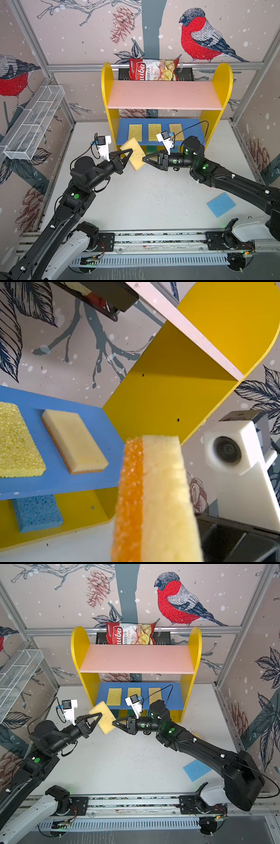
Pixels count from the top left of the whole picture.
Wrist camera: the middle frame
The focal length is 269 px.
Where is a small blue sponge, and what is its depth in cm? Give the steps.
Pixel: (37, 513)
Endpoints: (16, 516), (59, 509)
Span in the image = sqrt((59 - 16)^2 + (516 - 509)^2) = 44 px
Physical span ≈ 7.5 cm
Depth = focal length * physical span / span in the image = 269 * 7.5 / 44 = 45.9 cm
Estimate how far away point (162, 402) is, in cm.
54.3
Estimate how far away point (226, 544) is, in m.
0.193
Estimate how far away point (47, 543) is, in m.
0.473
